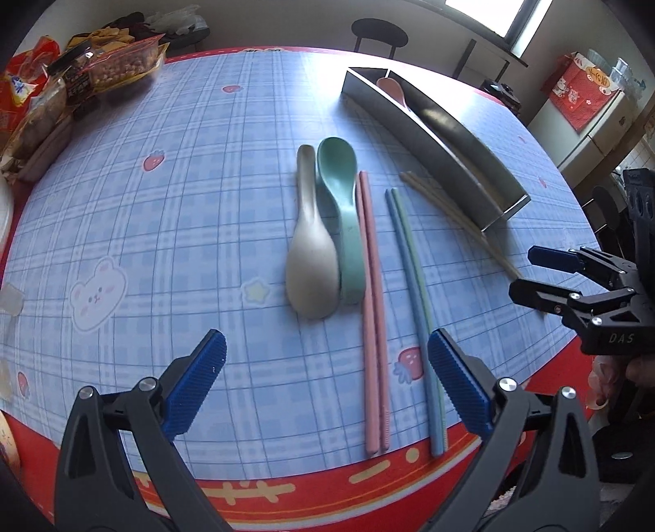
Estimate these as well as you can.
distance from camera to point [473, 414]?
around 62 millimetres

Where along the depth axis is point [224, 466], counting from the camera?
around 108 millimetres

Is the camera closer to point [275, 214] than to point [203, 293]? Return a boolean.
false

Which object has the greater depth, point [294, 353] or point [538, 255]?
point [538, 255]

What distance is point [263, 101] from the camera at?
around 261 millimetres

Not the pixel distance, the real one: how far is point [203, 293] from point [538, 255]?
around 282 millimetres

